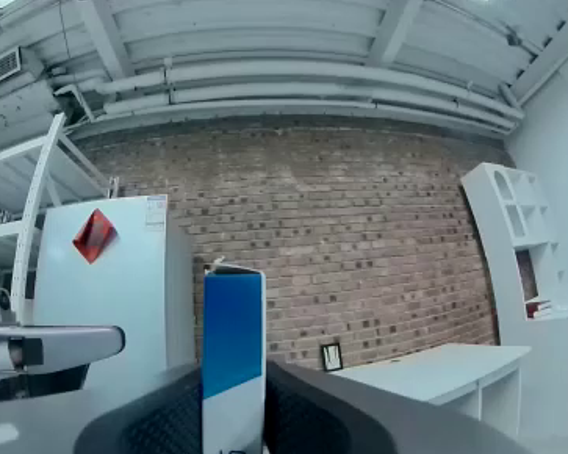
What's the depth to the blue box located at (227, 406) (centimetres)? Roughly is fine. ~8 centimetres
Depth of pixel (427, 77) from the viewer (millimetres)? ~1945 millimetres
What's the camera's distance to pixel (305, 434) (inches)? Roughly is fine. ~3 inches
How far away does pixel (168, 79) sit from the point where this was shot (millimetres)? ~1273 millimetres
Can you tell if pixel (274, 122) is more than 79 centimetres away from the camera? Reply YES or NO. YES
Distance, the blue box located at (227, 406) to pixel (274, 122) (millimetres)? ~1920 millimetres
